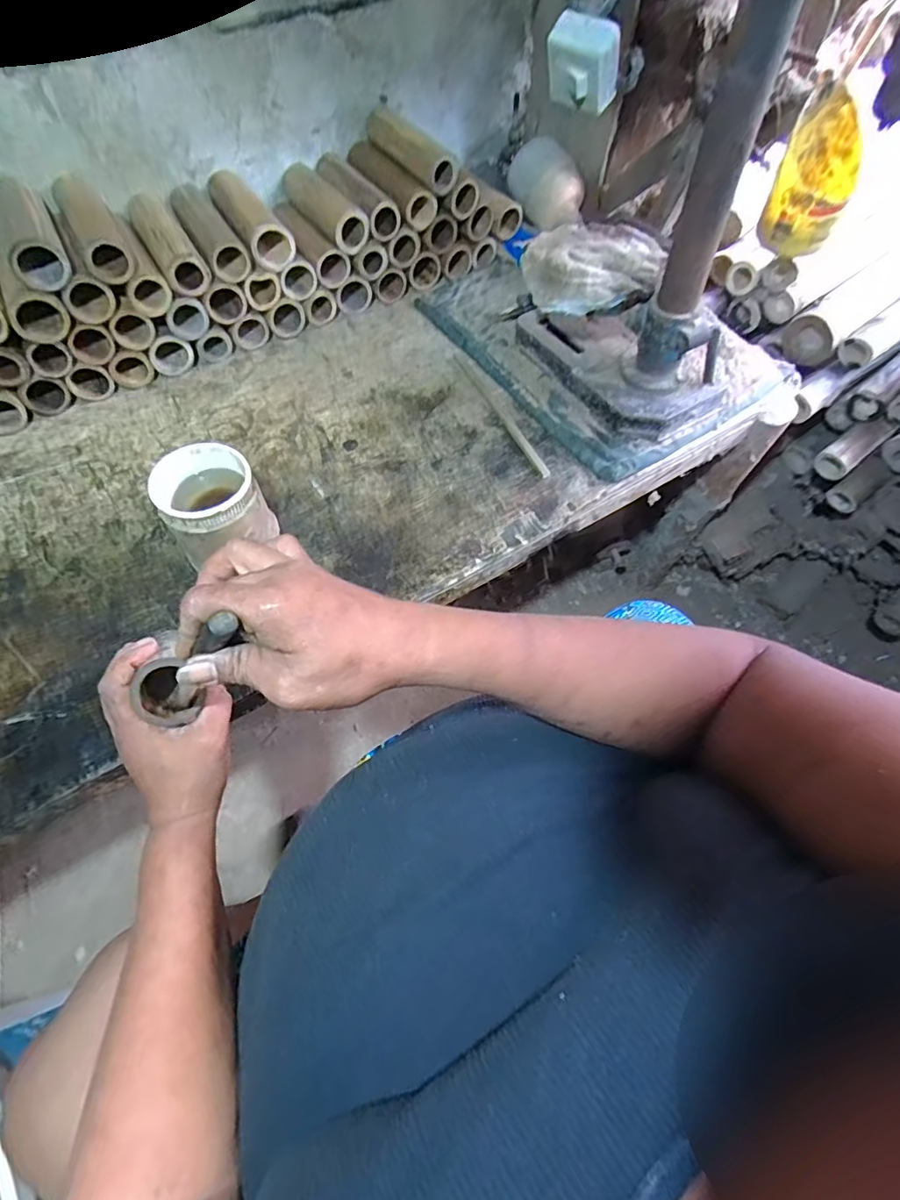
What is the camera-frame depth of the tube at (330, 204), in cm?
77.3
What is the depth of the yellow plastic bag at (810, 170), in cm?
64.4
